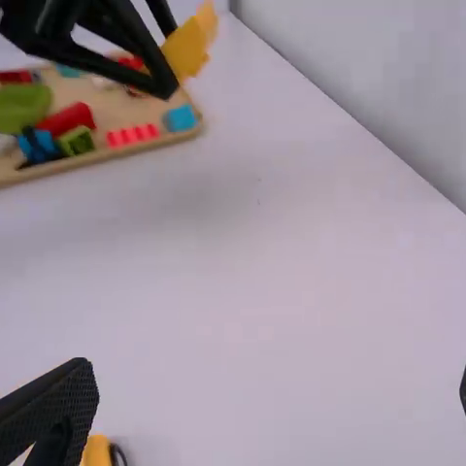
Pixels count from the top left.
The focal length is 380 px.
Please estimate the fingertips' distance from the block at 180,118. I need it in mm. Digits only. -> 438
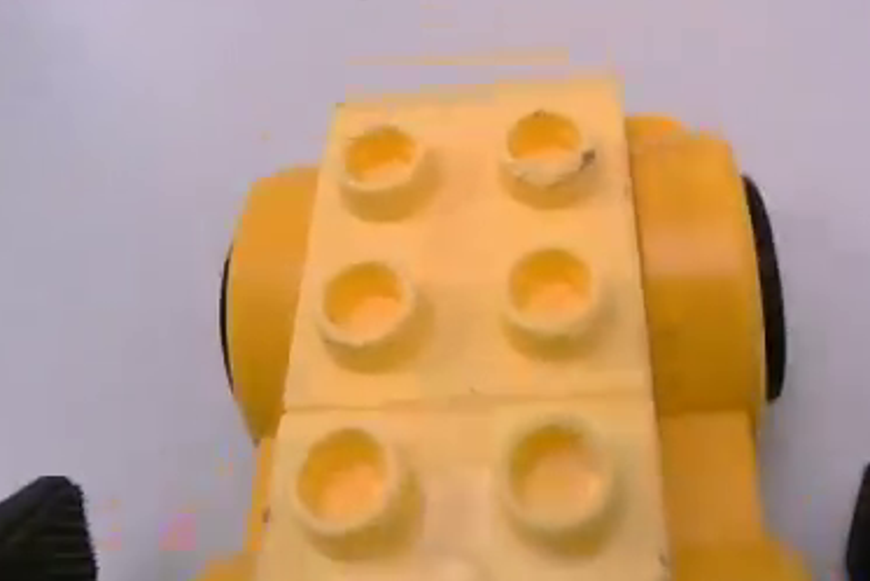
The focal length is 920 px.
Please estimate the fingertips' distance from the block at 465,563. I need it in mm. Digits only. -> 33
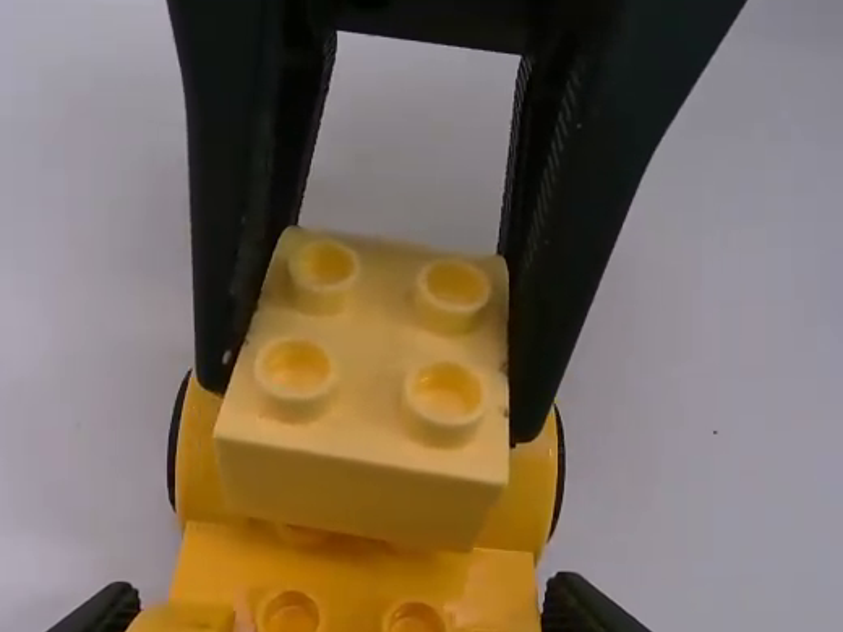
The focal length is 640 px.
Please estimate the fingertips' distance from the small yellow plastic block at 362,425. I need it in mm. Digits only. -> 38
